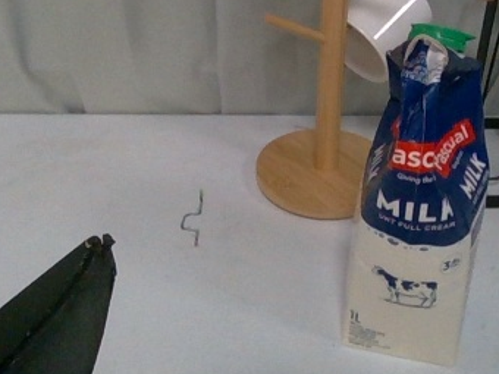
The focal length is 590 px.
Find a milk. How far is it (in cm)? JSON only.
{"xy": [419, 197], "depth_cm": 29.9}
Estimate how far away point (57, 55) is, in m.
0.572
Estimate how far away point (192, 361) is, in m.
0.375
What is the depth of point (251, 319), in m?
0.403
